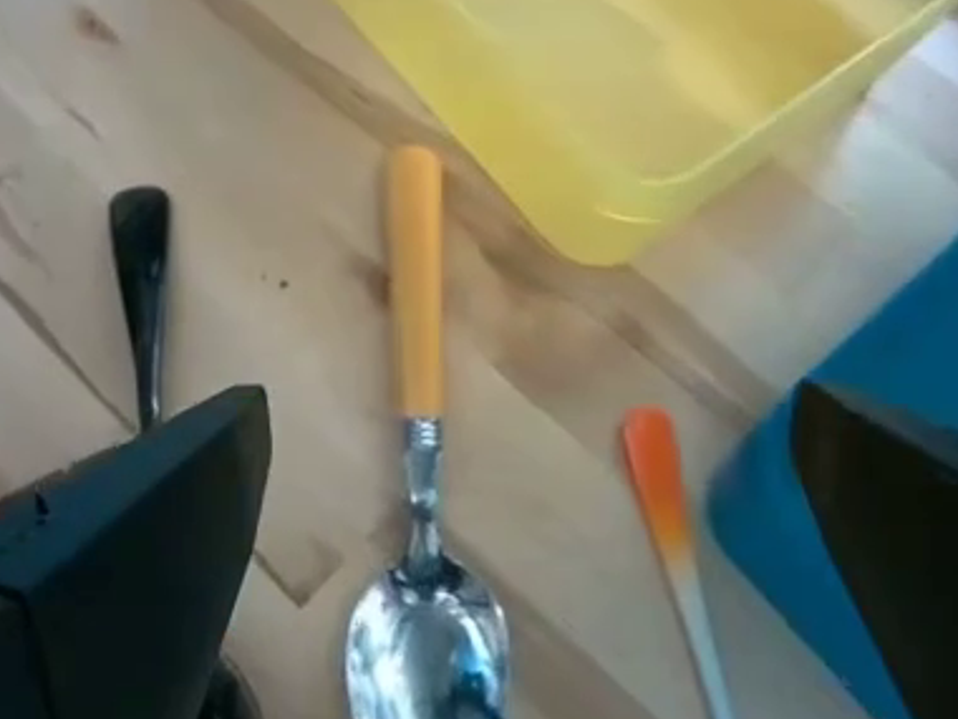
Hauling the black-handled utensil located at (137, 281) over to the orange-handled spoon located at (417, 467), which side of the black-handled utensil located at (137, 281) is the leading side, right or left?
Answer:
Right
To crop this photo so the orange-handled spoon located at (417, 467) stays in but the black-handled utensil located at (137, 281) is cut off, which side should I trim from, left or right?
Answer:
Left
